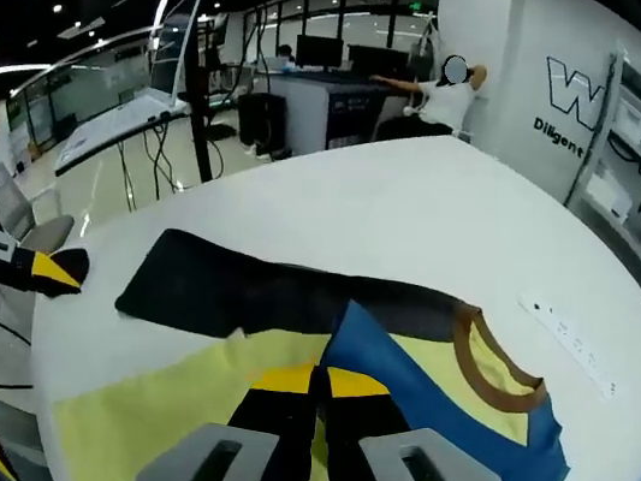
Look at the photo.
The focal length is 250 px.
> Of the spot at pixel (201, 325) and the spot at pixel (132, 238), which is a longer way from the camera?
the spot at pixel (132, 238)
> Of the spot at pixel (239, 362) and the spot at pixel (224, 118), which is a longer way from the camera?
the spot at pixel (224, 118)
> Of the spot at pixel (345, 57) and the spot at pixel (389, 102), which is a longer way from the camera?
the spot at pixel (345, 57)
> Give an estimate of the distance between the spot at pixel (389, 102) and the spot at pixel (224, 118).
2.45 meters
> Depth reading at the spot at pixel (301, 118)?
1.98 meters
